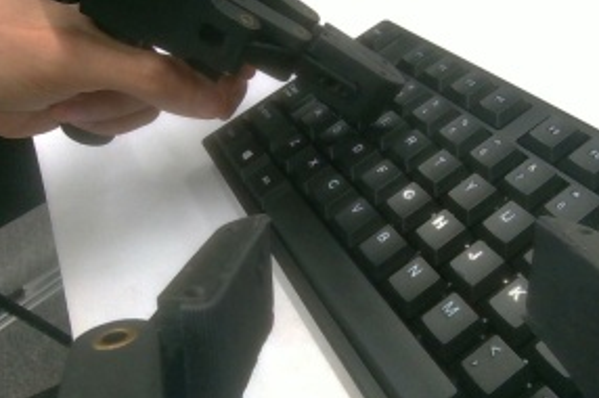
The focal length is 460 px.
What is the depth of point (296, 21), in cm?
18.3
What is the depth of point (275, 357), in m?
0.173
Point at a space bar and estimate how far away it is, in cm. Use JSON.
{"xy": [417, 386], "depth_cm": 13.3}
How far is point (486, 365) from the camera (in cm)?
13.0
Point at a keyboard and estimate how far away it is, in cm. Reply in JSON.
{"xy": [405, 200], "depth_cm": 17.5}
